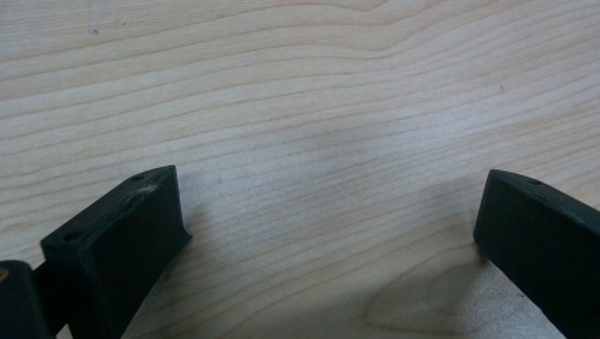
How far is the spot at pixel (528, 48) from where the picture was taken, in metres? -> 0.130m
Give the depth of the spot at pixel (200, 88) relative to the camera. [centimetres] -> 12.1cm
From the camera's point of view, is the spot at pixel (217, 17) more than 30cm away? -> no
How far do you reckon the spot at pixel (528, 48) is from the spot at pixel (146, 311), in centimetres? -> 17.5cm
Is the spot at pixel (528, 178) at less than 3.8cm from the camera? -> no
